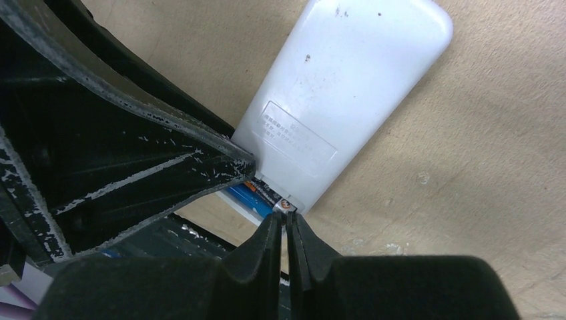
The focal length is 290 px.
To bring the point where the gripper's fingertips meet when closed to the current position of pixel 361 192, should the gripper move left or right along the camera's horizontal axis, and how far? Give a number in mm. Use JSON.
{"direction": "right", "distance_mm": 40}

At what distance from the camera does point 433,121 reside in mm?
131

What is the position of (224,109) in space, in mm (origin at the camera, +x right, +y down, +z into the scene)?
(-35, -30, 159)

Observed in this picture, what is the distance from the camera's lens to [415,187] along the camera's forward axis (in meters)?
0.143

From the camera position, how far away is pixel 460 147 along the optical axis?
131mm

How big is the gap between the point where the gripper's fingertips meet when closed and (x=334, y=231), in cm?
3.6

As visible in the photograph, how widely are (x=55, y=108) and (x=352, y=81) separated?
10.0 cm

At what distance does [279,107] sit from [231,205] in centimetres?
6.7

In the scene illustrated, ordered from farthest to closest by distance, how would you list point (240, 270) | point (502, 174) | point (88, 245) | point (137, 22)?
point (137, 22) → point (502, 174) → point (88, 245) → point (240, 270)

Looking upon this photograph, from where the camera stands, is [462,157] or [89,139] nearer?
[89,139]

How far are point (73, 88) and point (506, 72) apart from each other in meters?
0.153

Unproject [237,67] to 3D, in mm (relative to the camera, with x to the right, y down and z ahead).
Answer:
(-26, -50, 149)

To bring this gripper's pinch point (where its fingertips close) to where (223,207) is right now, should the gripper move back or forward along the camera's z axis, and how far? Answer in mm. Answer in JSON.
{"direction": "forward", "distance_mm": 36}

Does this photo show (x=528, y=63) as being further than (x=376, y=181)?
No

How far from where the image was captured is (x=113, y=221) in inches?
4.41

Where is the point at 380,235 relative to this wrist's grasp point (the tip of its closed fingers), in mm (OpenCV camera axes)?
(52, 13, 10)

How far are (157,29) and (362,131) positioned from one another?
0.401 feet

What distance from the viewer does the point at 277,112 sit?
13.2 cm

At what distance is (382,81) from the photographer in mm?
114

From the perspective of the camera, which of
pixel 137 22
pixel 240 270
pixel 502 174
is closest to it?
pixel 240 270

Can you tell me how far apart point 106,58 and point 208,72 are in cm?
5.4

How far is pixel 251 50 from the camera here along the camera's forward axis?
0.472 ft

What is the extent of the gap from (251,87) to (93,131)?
0.261ft

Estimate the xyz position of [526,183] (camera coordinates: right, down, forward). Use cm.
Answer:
(10.7, 0.8, 12.8)

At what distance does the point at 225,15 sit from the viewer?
5.57 inches

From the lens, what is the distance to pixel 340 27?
0.111m
